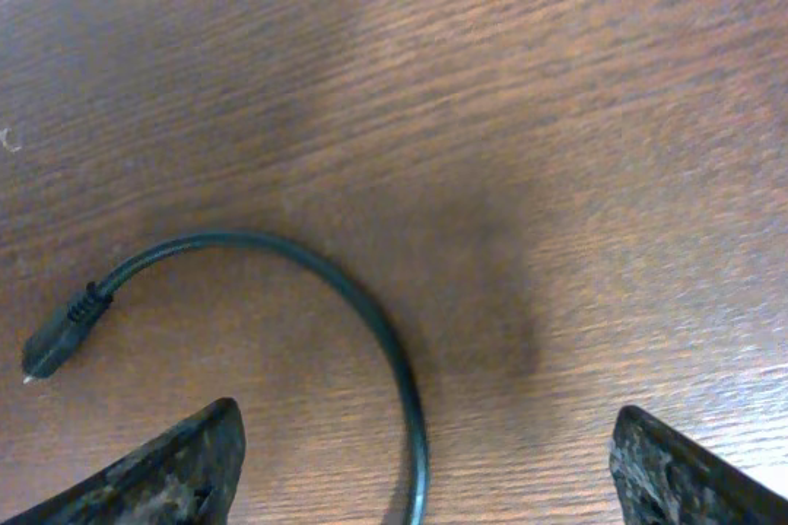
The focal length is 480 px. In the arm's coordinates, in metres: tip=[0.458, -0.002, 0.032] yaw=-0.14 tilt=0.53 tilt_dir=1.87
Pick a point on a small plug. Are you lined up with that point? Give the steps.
Small plug: pixel (57, 340)
Going straight down, the gripper lands at: (465, 389)
Offset right in the image ≈ -0.146 m
Offset up in the image ≈ 0.009 m
Image right, in the arm's axes = (cos(yaw), sin(yaw)) = (cos(-0.14), sin(-0.14)) = (0.990, -0.140)
Image up, in the arm's axes = (-sin(yaw), cos(yaw)) = (0.140, 0.990)
Move = offset right × image right + offset up × image up = -0.146 × (0.990, -0.140) + 0.009 × (0.140, 0.990) = (-0.143, 0.029) m
Goal = tip + move = (0.458, -0.002) + (-0.143, 0.029) = (0.315, 0.027) m
Distance to move = √((-0.143)² + 0.029²) = 0.146 m
Lined up (within 0.02 m)? 0.146 ≥ 0.02, so no
